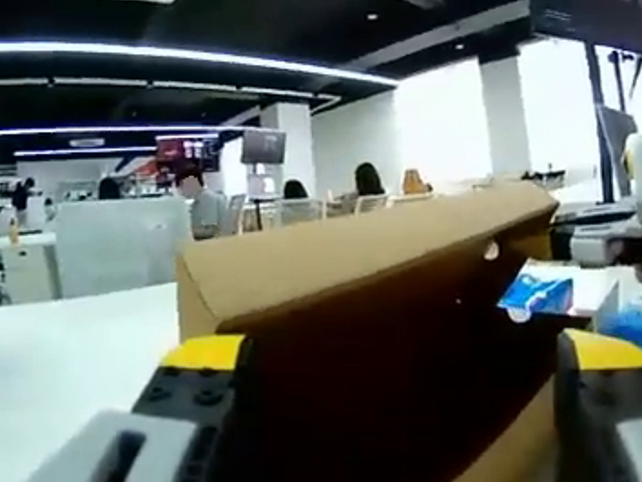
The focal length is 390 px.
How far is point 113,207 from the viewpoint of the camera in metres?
1.044

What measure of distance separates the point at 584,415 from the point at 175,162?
3.717m

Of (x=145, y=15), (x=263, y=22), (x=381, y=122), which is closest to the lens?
(x=145, y=15)

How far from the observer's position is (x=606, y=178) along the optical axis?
80.0 centimetres

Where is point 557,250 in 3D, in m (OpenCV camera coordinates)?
(0.204, 0.016, 0.288)

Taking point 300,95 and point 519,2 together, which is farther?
point 300,95

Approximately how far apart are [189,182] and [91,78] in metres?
2.771

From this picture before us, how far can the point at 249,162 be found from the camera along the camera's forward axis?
147.60 inches

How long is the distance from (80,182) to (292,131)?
3654mm

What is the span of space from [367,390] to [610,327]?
27.7 cm

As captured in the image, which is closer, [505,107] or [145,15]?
[145,15]

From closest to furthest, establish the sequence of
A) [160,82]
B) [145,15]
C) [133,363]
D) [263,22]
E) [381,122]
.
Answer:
[133,363]
[145,15]
[263,22]
[160,82]
[381,122]

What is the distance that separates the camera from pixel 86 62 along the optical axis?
370.5cm

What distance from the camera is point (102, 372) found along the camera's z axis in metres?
0.475

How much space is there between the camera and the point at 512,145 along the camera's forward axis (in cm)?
442.5

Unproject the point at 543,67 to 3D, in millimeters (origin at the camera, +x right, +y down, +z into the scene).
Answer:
(2803, -2169, 3884)

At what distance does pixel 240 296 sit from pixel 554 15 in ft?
2.830

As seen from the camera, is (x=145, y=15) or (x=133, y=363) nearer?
(x=133, y=363)

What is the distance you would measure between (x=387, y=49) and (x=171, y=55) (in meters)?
2.822

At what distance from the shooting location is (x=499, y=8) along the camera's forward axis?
3434 millimetres

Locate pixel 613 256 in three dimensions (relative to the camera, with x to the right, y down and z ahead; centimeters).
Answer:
(23.3, 2.3, 24.3)

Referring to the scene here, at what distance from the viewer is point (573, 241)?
0.266 metres

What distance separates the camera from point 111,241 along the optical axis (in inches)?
40.15
